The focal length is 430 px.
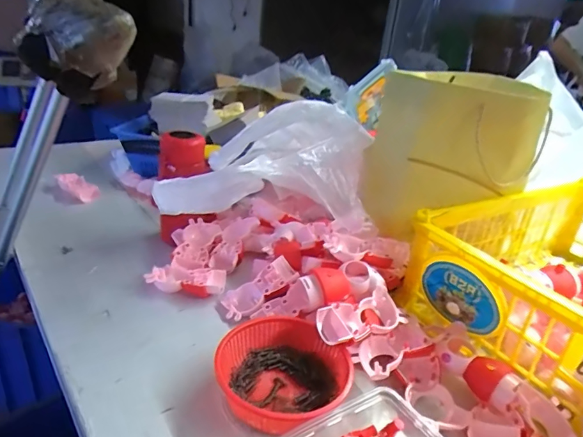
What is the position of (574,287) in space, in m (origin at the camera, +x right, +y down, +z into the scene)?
(0.369, 0.091, 0.564)

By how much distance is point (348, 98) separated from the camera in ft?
4.157

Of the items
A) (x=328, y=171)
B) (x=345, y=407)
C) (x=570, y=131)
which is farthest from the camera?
(x=570, y=131)

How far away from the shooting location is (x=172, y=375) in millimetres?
461

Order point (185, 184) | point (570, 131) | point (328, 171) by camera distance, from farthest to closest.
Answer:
point (570, 131)
point (328, 171)
point (185, 184)

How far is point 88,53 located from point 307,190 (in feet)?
1.045

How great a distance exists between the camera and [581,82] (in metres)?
2.230

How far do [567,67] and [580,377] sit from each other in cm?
231.9

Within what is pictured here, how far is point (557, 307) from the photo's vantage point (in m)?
0.421

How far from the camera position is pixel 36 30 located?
0.455 metres

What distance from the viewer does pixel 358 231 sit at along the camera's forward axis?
60.8cm

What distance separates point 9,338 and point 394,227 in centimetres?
98.5

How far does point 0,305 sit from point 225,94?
1.053m

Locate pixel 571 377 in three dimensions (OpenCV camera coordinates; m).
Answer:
(0.275, 0.157, 0.425)

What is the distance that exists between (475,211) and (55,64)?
1.850 ft

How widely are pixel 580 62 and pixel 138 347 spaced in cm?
252.5

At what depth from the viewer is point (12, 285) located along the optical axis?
144.1cm

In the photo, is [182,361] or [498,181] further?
[498,181]

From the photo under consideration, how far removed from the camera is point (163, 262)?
631mm

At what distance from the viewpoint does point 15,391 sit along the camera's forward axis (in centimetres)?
109.7

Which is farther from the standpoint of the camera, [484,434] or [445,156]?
[445,156]

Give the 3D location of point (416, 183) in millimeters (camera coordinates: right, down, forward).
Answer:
(182, -51, 630)

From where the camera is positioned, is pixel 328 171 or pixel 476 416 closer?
pixel 476 416
